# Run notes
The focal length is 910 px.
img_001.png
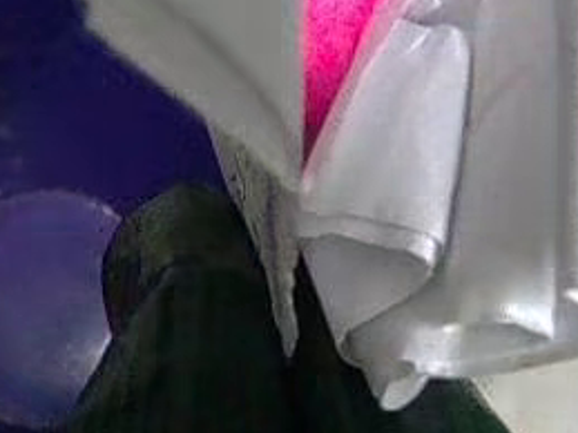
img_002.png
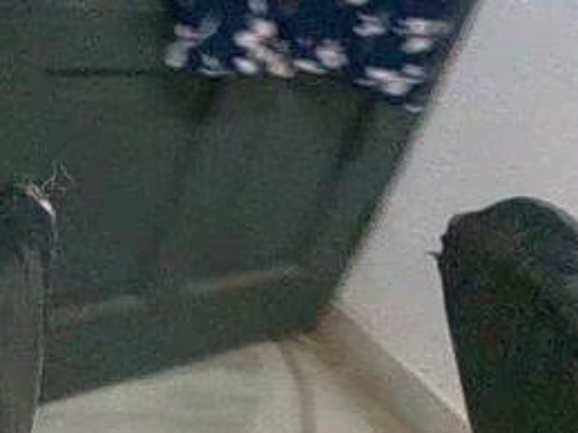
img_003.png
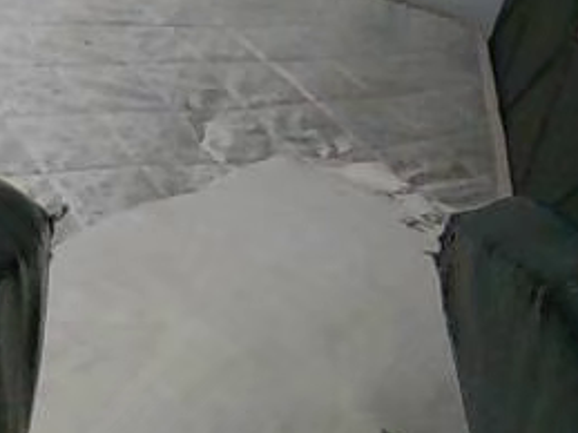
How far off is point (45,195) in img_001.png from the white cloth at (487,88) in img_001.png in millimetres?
581
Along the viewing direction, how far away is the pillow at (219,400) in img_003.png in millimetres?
374
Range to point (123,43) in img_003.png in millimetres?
996
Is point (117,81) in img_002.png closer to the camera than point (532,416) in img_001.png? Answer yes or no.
No.
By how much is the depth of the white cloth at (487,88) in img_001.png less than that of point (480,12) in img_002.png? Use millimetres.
1238
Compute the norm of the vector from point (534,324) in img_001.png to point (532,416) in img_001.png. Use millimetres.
666
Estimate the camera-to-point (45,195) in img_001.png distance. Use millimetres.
618
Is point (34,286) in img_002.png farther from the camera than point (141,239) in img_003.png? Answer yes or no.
No.
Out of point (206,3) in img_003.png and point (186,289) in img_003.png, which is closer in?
point (186,289) in img_003.png
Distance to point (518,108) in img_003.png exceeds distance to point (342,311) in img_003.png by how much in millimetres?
603
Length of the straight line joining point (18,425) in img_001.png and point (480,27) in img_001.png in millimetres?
573
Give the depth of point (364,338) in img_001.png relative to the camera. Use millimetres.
63
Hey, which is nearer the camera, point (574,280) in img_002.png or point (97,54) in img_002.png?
point (574,280) in img_002.png
